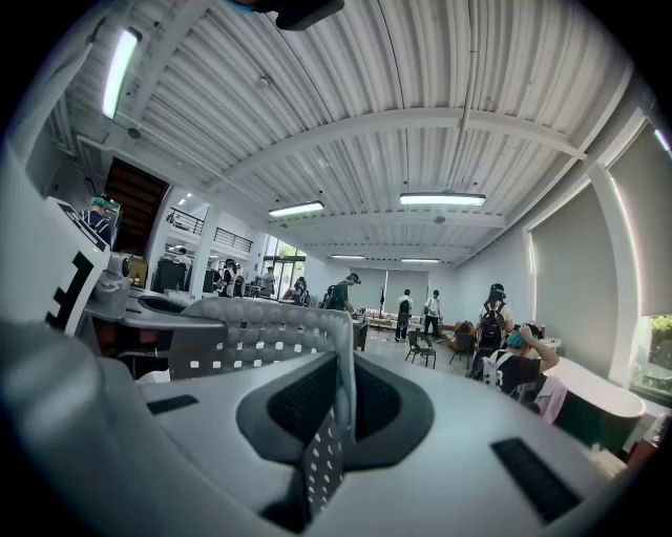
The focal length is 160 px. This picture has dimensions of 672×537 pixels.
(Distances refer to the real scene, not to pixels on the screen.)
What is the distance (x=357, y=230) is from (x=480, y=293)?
364.0cm

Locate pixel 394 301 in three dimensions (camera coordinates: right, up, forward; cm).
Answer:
(174.4, -87.1, 484.2)

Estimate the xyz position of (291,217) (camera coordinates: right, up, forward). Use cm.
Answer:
(-117.2, 138.8, 368.1)

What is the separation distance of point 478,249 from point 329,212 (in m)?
3.830

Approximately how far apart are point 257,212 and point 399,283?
4490 millimetres

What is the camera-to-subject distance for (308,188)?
2.497 meters

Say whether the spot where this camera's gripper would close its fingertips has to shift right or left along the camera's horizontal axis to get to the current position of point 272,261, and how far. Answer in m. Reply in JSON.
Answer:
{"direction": "left", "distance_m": 2.326}

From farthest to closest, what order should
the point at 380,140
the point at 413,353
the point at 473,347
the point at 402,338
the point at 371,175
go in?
the point at 402,338, the point at 413,353, the point at 473,347, the point at 371,175, the point at 380,140

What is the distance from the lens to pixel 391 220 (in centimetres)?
289.1

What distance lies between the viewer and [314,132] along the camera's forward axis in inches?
53.89

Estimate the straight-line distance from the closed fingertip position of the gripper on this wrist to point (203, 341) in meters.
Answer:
0.118

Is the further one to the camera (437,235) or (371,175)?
(437,235)

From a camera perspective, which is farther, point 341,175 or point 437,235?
point 437,235

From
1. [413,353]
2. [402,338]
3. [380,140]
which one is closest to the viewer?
[380,140]

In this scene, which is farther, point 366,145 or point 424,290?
point 424,290

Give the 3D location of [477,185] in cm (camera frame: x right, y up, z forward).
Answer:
(199.4, 129.0, 168.2)

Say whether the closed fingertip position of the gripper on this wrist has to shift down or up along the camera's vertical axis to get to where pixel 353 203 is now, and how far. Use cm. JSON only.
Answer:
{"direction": "up", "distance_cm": 137.4}

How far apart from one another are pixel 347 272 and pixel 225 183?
148.74 inches

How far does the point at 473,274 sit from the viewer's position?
3.744m

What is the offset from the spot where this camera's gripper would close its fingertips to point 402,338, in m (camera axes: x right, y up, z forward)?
(1.937, -1.901, 4.349)

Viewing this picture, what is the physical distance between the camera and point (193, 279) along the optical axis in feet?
7.857

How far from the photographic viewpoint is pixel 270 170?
2.089 metres

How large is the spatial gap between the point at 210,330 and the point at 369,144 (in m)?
2.180

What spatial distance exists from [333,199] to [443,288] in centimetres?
416.5

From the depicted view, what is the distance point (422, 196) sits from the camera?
5.928ft

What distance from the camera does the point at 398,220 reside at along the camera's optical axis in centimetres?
283.7

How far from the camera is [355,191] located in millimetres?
2464
